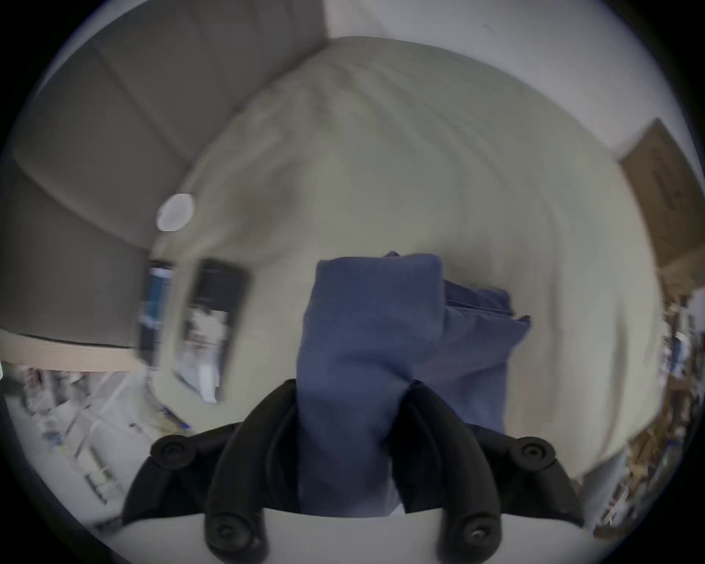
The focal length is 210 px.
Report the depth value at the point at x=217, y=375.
7.1 in

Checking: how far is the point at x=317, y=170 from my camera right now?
9.0 in

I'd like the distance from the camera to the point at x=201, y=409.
7.0 in

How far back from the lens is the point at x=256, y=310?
7.8 in

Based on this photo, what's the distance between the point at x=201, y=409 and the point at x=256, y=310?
6.0 in

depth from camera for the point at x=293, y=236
8.3 in

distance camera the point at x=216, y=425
6.8 in

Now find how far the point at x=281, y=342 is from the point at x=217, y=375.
3.5 in

